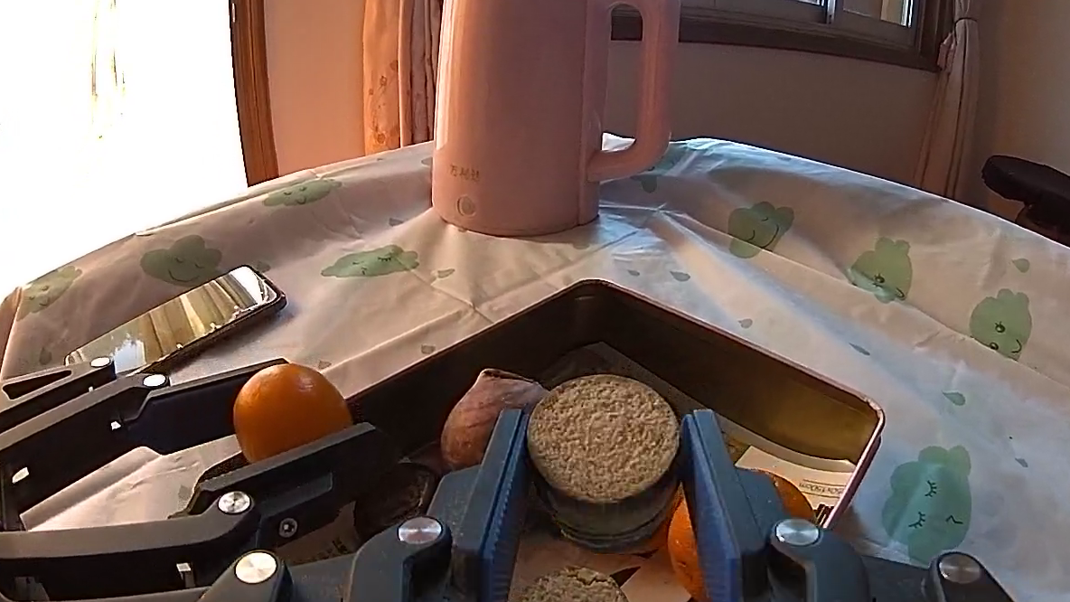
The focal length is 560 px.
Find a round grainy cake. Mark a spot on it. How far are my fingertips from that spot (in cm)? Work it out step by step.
Where the fingertips would meet: at (606, 434), depth ~ 12.9 cm
Round grainy cake: at (603, 439), depth ~ 10.9 cm
Forward = object depth - fingertip depth = 10.9 - 12.9 = -2.0 cm
Right of the fingertips ~ -0.1 cm
Down from the fingertips ~ -0.5 cm
Straight-line distance = sqrt(forward**2 + right**2 + down**2) = sqrt((-2.0)**2 + (-0.1)**2 + (-0.5)**2) = 2.1 cm
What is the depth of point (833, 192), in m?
0.38
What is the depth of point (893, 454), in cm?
22.0
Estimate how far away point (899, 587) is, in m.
0.07
